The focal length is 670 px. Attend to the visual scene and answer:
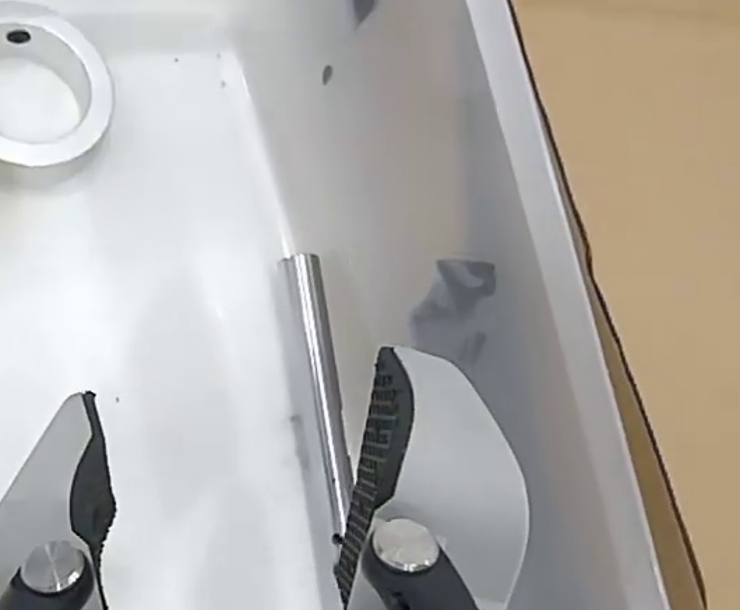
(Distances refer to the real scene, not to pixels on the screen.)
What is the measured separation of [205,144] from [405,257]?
81mm

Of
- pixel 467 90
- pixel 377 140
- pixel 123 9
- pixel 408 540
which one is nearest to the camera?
pixel 408 540

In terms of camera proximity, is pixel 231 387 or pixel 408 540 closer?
pixel 408 540

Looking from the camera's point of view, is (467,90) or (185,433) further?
(185,433)

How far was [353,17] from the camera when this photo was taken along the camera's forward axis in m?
0.198

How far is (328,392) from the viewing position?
22.6cm

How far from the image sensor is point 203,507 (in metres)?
0.197

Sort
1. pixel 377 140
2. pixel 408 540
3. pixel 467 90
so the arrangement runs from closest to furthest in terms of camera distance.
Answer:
pixel 408 540 < pixel 467 90 < pixel 377 140

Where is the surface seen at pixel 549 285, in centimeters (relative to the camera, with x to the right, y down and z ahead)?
(3.7, -0.4, 15.7)

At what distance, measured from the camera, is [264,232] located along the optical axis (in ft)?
0.754

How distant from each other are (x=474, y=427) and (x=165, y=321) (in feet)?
0.422

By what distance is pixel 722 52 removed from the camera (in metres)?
0.312

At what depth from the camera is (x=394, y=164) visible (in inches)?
7.71

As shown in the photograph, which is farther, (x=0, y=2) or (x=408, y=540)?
(x=0, y=2)

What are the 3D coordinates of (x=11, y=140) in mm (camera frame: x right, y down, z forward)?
(-104, -47, 186)

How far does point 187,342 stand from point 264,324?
0.088 ft

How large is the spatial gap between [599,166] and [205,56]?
13.8cm

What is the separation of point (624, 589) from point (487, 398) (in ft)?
0.176

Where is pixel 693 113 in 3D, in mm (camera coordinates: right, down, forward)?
(119, -71, 287)

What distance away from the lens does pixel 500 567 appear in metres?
0.097

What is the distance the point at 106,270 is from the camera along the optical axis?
0.200 m

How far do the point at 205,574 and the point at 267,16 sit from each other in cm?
17.9

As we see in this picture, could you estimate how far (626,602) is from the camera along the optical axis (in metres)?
0.149
